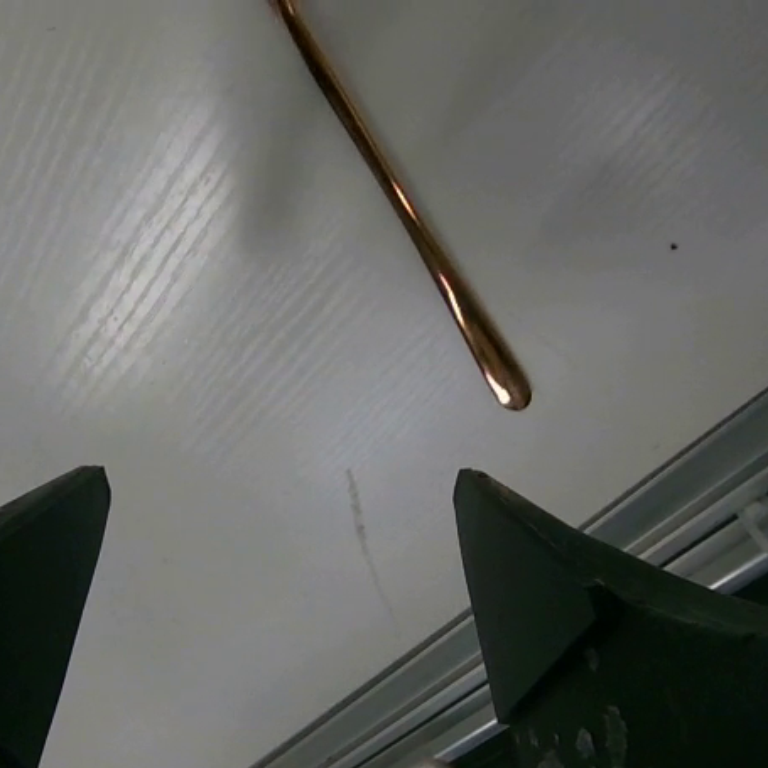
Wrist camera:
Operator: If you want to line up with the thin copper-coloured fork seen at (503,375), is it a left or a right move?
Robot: Right.
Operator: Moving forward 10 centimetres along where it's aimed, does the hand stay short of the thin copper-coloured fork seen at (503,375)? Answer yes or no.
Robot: No.
